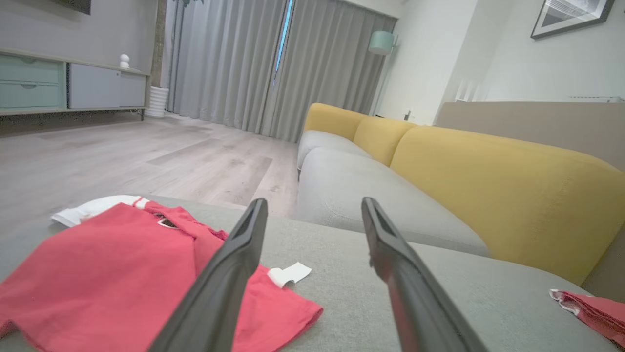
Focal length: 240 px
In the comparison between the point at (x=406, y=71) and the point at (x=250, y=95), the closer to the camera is the point at (x=406, y=71).
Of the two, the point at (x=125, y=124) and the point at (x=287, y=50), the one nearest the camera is the point at (x=125, y=124).
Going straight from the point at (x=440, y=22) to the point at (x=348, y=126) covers 1.27 metres.
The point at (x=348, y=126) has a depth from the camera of 2.79 metres.
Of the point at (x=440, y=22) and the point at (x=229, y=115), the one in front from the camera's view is the point at (x=440, y=22).
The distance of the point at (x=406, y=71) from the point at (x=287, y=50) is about 1.69 metres.
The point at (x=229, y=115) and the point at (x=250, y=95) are 0.43 metres apart.
